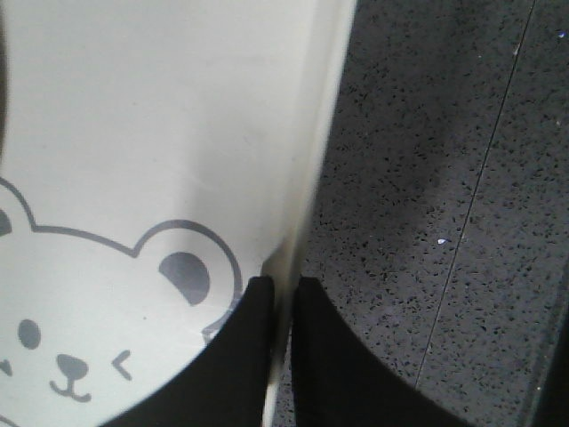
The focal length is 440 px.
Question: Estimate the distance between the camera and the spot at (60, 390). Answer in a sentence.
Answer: Along the camera's viewing axis, the spot at (60, 390) is 14.8 centimetres out.

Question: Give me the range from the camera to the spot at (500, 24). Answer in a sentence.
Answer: The estimated depth of the spot at (500, 24) from the camera is 23.8 centimetres.

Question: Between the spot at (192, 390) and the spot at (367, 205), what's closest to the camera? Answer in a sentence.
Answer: Of the spot at (192, 390) and the spot at (367, 205), the shallower in depth is the spot at (192, 390).

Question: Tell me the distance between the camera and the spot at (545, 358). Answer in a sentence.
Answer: The photo places the spot at (545, 358) at a depth of 22.6 centimetres.

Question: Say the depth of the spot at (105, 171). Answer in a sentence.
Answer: The camera is separated from the spot at (105, 171) by 14.0 centimetres.

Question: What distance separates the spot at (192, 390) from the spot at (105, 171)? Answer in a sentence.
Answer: distance from the spot at (192, 390) to the spot at (105, 171) is roughly 9.3 centimetres

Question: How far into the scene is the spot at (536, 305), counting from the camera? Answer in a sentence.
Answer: In this image, the depth of the spot at (536, 305) is roughly 22.8 centimetres.

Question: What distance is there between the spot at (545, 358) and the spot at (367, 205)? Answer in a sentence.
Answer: Between the spot at (545, 358) and the spot at (367, 205), the distance is 11.8 centimetres.

